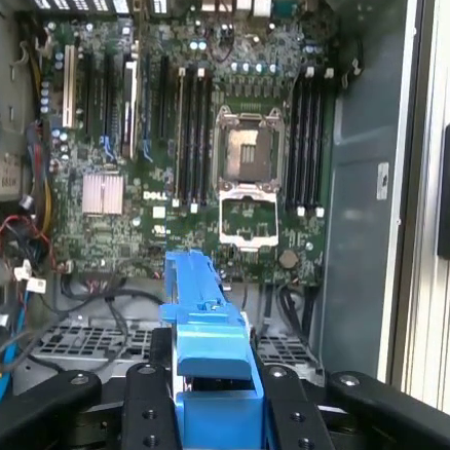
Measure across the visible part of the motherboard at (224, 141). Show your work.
True span ≈ 30.7 cm
Opposite edges: (51, 135), (331, 145)
Span in the image = √((331 - 51)² + (145 - 135)²) = 280 px
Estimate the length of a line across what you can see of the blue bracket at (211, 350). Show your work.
True span ≈ 1.9 cm
Opposite edges: (176, 356), (250, 344)
Span in the image = √((250 - 176)² + (356 - 344)²) = 75 px
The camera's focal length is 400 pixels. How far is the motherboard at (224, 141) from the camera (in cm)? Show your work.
Depth = focal length × true span / span in the image = 400 × 30.7 / 280 = 43.9 cm
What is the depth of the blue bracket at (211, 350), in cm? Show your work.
Depth = focal length × true span / span in the image = 400 × 1.9 / 75 = 10.1 cm
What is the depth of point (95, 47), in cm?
43.7
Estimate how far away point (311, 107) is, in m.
0.437
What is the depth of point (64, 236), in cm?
45.3
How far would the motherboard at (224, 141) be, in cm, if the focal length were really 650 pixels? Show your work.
Depth = focal length × true span / span in the image = 650 × 30.7 / 280 = 71.3 cm
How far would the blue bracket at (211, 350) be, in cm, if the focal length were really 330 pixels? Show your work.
Depth = focal length × true span / span in the image = 330 × 1.9 / 75 = 8.4 cm
